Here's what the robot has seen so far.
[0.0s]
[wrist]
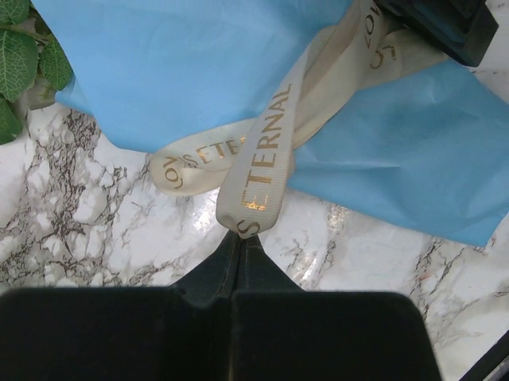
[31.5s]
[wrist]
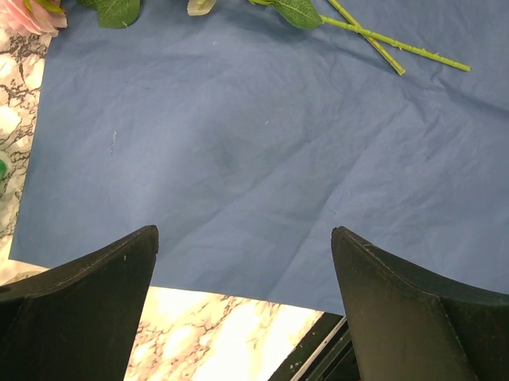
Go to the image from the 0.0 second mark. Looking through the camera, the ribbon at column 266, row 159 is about 5in away.
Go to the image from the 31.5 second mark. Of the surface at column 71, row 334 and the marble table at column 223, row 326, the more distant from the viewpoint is the marble table at column 223, row 326.
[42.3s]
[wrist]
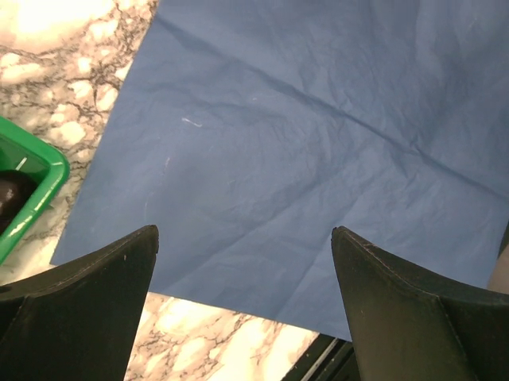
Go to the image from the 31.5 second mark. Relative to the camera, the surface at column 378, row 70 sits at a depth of 12in.
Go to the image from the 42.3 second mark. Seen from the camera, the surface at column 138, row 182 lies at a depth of 13in.
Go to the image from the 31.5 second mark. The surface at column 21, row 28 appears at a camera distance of 10in.
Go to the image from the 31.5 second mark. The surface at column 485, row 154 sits 14in from the camera.
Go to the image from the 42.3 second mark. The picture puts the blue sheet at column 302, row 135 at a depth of 15in.
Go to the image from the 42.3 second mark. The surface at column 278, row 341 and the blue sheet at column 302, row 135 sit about 10in from each other.
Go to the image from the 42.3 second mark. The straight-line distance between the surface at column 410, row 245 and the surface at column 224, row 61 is 13in.
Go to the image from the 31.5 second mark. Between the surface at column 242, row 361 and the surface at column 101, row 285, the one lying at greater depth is the surface at column 242, row 361.
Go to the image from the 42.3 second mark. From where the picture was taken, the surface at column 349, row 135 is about 15in away.
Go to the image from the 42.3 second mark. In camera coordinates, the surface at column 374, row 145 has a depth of 16in.
